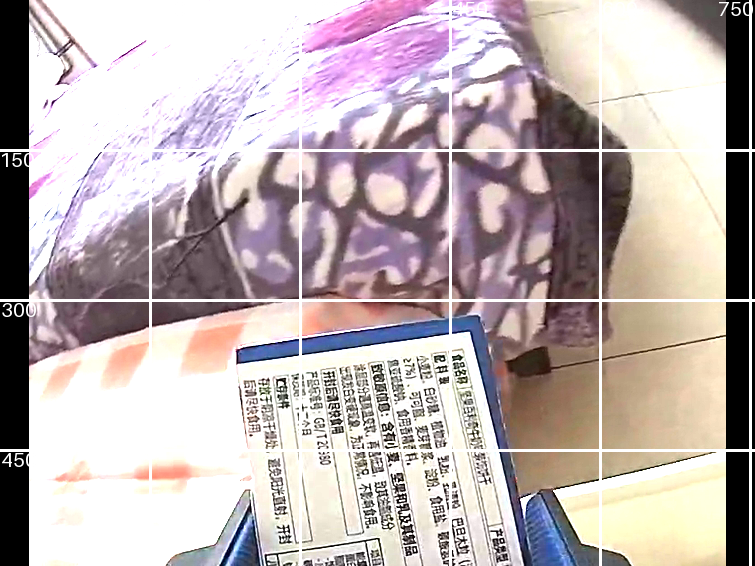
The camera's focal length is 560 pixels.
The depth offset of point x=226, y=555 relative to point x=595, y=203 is -366 mm.
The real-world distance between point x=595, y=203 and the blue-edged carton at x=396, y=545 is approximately 418 mm.
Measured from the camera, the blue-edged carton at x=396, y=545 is 99 mm away.
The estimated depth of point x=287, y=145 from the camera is 470 mm.
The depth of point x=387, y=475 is 106 mm.
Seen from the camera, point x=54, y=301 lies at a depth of 578 mm.
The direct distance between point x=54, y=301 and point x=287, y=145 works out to 346 mm.
